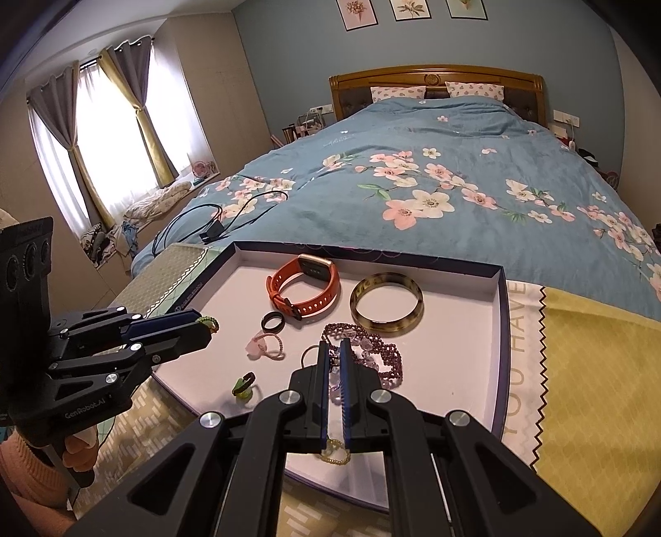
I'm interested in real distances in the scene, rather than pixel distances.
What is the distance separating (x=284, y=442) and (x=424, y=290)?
18.2cm

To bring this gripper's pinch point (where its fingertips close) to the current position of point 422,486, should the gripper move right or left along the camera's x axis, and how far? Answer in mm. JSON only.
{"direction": "right", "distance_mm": 20}

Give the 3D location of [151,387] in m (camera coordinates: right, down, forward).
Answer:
(-0.186, 0.104, 0.197)

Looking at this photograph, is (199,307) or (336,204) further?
(336,204)

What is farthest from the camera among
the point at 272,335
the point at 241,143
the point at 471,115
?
the point at 241,143

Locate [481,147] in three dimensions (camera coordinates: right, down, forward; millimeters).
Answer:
(579, -537, 751)

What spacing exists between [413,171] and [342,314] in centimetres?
48.5

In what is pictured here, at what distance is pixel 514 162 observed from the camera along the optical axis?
2.080 ft

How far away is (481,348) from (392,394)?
0.406 ft

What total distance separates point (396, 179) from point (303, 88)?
2250 mm

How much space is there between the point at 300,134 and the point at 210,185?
1502 millimetres

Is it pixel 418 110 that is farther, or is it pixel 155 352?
pixel 418 110

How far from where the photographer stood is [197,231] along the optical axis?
68.7 cm

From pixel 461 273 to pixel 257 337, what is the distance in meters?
0.181

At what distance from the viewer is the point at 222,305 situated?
26.2 centimetres

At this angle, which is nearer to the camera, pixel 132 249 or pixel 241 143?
pixel 132 249

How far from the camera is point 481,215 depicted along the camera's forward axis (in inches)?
15.74

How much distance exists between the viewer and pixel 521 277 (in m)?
0.284

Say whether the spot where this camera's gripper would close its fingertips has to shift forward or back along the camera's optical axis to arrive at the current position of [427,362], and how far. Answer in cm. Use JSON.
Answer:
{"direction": "forward", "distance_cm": 3.8}

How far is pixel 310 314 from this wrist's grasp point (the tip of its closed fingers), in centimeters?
9.8

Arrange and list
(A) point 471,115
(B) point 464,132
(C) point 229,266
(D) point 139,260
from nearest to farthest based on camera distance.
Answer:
1. (C) point 229,266
2. (D) point 139,260
3. (B) point 464,132
4. (A) point 471,115

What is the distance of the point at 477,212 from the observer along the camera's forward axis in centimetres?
40.8

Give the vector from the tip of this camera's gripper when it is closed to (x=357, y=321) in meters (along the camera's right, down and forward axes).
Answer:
(0.020, -0.007, 0.077)

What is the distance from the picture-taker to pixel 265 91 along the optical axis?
6.870ft

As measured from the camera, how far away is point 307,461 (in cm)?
13.3

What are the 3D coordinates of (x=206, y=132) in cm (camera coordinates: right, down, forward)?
(-117.0, -143.3, 184.5)

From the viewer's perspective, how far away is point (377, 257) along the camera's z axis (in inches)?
8.90
